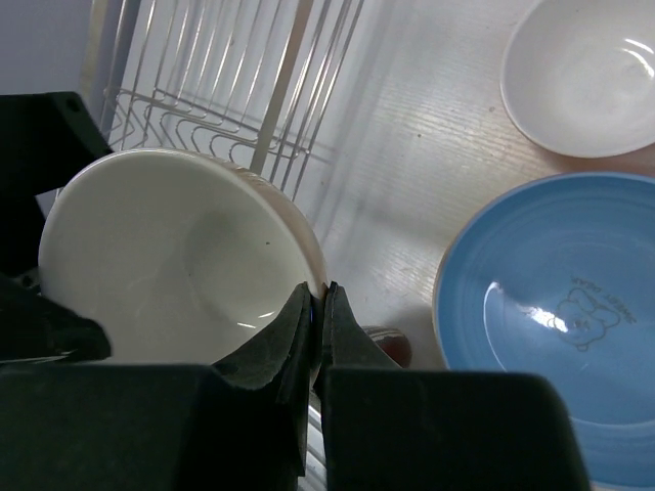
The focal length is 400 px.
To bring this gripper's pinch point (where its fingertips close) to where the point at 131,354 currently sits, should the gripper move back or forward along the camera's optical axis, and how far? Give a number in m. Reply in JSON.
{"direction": "forward", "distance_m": 0.026}

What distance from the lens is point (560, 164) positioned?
0.982 feet

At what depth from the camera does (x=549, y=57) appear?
288mm

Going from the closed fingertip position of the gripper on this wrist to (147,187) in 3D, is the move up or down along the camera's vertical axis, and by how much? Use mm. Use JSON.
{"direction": "up", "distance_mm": 40}

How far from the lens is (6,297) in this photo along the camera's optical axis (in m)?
0.134

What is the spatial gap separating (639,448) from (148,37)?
27.73 inches

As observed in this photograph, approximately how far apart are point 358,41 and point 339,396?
416mm

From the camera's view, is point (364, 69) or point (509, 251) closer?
point (509, 251)

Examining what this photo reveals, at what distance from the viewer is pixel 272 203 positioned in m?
0.130

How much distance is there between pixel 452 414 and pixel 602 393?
11.99 inches

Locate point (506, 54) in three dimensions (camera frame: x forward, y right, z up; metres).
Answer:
(0.267, 0.115, 0.127)

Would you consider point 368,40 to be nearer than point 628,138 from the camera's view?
No

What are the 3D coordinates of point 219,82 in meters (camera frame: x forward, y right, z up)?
(0.496, -0.144, 0.200)

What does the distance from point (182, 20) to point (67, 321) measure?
51.9 cm

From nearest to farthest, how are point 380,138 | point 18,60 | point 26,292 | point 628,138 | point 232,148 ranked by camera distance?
point 26,292 < point 628,138 < point 380,138 < point 232,148 < point 18,60

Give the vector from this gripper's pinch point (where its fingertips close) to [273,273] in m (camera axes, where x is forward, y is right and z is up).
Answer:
(0.034, -0.023, 0.005)

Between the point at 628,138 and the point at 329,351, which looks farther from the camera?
the point at 628,138

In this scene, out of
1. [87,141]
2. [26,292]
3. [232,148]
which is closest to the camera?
[26,292]

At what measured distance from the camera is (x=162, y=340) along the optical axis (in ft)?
0.603

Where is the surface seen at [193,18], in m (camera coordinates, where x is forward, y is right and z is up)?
(0.520, -0.185, 0.294)

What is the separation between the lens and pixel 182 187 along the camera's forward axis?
157mm

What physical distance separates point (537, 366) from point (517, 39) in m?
0.230

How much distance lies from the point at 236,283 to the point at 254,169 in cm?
15.4

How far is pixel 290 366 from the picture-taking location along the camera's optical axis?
2.97 inches

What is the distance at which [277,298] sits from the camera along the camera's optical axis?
187mm

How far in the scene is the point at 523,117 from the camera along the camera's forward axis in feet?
0.877

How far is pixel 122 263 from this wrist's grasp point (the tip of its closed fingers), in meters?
0.091
